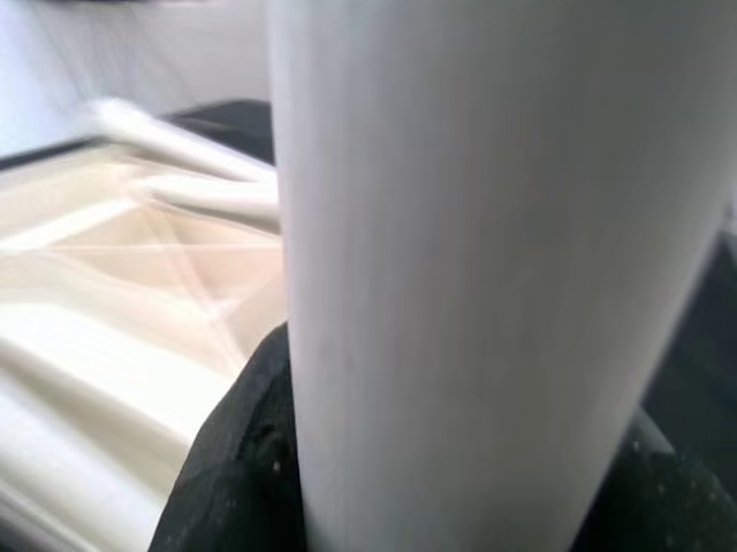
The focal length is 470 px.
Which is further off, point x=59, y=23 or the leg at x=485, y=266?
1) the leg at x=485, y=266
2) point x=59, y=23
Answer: 2
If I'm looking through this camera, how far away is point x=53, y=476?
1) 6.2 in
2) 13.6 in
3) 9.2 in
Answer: 1
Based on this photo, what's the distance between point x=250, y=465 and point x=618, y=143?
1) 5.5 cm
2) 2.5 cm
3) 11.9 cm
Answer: 1
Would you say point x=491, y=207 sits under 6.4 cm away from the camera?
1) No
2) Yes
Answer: 2
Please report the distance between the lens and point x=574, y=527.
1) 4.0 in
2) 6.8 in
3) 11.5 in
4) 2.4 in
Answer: 4
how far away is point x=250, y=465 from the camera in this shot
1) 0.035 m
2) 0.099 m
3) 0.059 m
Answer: 3
